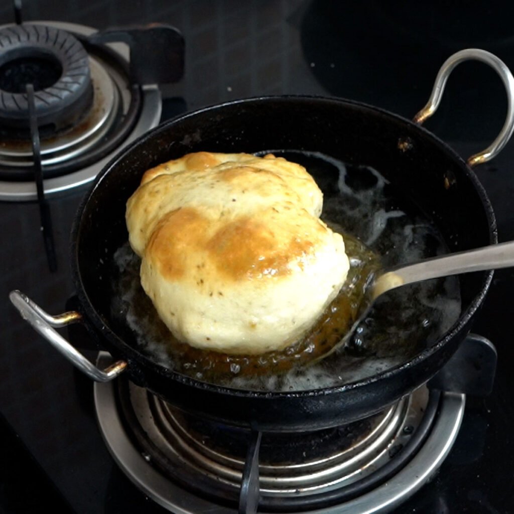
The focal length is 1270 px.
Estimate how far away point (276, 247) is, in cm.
70.8
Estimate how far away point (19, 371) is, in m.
0.842
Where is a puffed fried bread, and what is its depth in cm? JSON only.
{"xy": [235, 251], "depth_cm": 70.8}
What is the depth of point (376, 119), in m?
0.820
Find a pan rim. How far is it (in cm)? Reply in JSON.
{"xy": [277, 393], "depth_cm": 66.1}
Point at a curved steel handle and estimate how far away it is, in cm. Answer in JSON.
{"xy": [60, 341], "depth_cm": 66.0}
